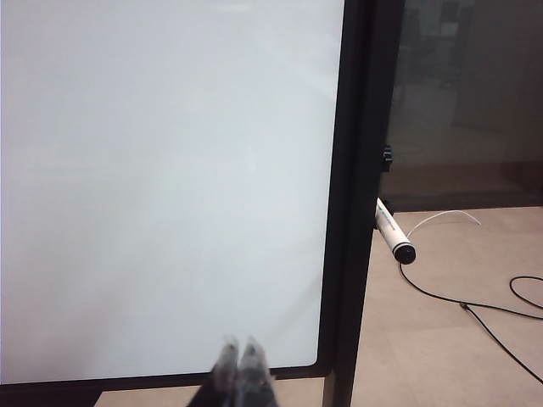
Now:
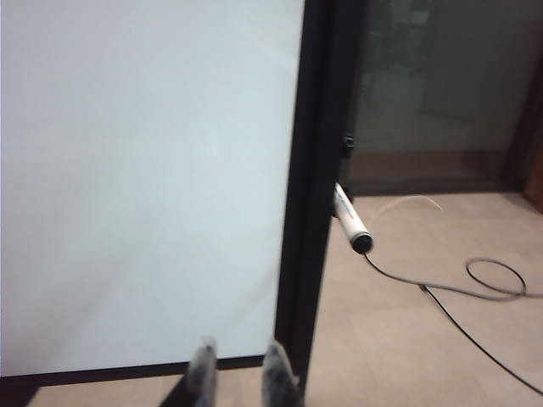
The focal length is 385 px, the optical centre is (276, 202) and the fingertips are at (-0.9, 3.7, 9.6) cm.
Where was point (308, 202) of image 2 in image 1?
[350, 215]
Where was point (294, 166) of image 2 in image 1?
[336, 181]
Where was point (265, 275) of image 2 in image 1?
[307, 288]
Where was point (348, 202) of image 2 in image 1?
[389, 214]
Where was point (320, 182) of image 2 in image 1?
[361, 196]
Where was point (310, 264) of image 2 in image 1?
[353, 276]
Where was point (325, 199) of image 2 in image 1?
[365, 212]
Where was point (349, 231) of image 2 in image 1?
[391, 241]
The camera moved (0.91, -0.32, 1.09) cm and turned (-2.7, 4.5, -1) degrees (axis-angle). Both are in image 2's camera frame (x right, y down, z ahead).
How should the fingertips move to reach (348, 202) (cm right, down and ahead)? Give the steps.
In image 1: (389, 214)
Lens distortion: small
With the camera's turn undone = (389, 214) rotated by (2.7, -4.5, 1) degrees = (357, 197)
Parallax in x = 357 - 348 = 9 px, too small to triangulate
Depth by eye ≈ 30.7 cm
Right of the camera = (x - centre x) × depth / focal length = (348 - 276) × 30.7 / 385 = 5.7 cm
Down from the camera = (y - centre y) × depth / focal length = (202 - 202) × 30.7 / 385 = 0.0 cm
From the fingertips = (right, down, depth) - fingertips = (5.7, 0.0, 30.7) - (-0.9, 3.7, 9.6) = (6.6, -3.7, 21.1) cm
Between the fingers? no
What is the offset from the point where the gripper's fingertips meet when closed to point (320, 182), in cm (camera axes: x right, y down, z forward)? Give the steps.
In image 1: (361, 196)
Lens distortion: small
With the camera's turn undone = (361, 196) rotated by (2.7, -4.5, 1) degrees = (330, 179)
Parallax in x = 330 - 320 = 10 px
Pixels from centre = 330 - 276 = 54 px
Depth = (focal length × move right - pixels from centre × move ahead) / parallax = (385 × 0.91 - 54 × 1.09) / 10 = (350.35 - 58.86) / 10 = 291.49 / 10 = 29.1 cm
Right of the camera = (x - centre x) × depth / focal length = (320 - 276) × 29.1 / 385 = 3.3 cm
Down from the camera = (y - centre y) × depth / focal length = (182 - 202) × 29.1 / 385 = -1.5 cm
From the fingertips = (right, down, depth) - fingertips = (3.3, -1.5, 29.1) - (-0.9, 3.7, 9.6) = (4.2, -5.2, 19.5) cm
Between the fingers? no
